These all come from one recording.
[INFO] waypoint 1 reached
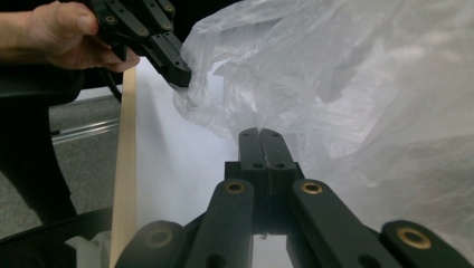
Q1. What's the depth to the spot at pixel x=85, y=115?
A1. 1408 millimetres

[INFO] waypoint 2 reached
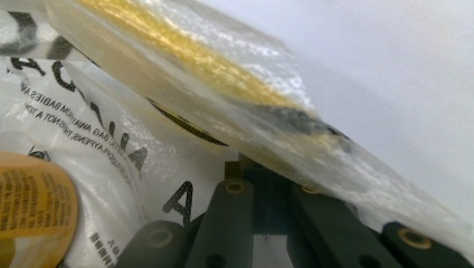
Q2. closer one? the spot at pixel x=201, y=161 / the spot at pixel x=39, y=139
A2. the spot at pixel x=201, y=161

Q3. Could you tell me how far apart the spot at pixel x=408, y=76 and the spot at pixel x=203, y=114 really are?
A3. 103 millimetres

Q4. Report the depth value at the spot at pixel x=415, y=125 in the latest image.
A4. 112 millimetres

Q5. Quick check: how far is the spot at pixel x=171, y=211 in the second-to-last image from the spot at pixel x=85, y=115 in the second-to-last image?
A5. 1453 millimetres

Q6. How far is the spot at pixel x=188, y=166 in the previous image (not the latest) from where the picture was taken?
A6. 257 millimetres

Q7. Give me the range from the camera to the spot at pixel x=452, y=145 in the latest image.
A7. 107 millimetres

